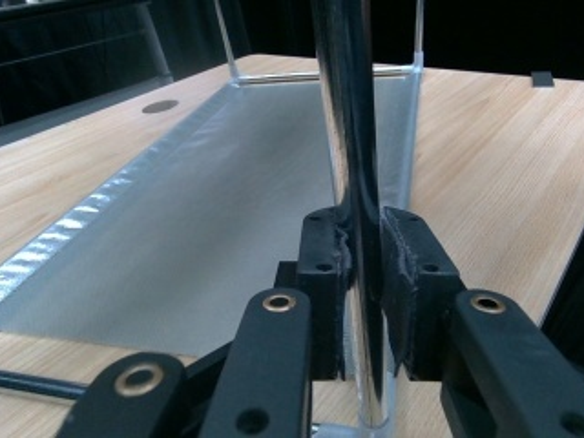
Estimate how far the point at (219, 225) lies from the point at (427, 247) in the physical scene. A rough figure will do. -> 0.23 m
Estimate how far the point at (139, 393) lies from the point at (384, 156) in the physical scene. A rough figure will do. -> 0.31 m
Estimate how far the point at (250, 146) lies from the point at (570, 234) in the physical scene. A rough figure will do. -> 0.29 m
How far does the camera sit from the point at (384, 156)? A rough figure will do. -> 0.34 m
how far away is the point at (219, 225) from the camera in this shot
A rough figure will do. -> 0.30 m
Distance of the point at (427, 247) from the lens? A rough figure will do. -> 0.08 m
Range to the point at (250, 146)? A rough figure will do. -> 0.40 m
